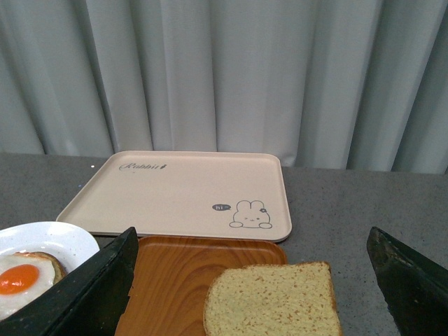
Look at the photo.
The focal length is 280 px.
I need to know whether the plate at (61, 239) is less than 30 centimetres from the hand's fingertips. -> nope
